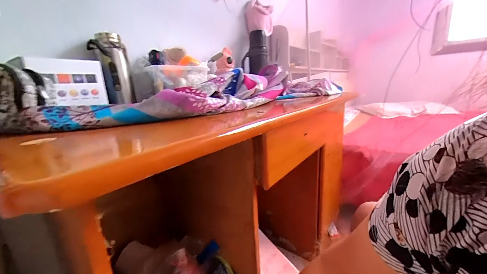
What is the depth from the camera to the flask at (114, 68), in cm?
57.7
